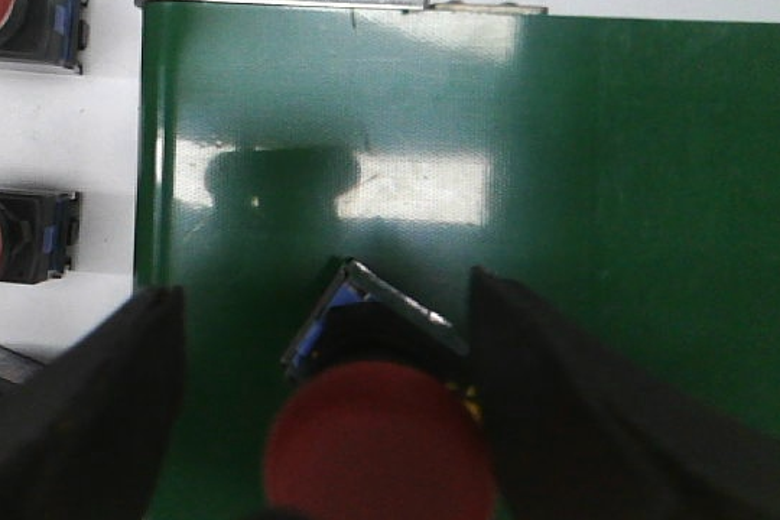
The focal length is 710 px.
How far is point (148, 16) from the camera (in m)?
0.19
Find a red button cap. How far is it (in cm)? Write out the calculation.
Location: (374, 451)
Opposite edges: (266, 452), (487, 452)
Apparent size = 487 − 266 = 221 px
Actual size ≈ 3.7 cm
Distance from the camera = focal length × actual size / apparent size = 710 × 3.7 / 221 = 11.9 cm
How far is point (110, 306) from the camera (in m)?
0.26
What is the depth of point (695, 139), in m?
0.20
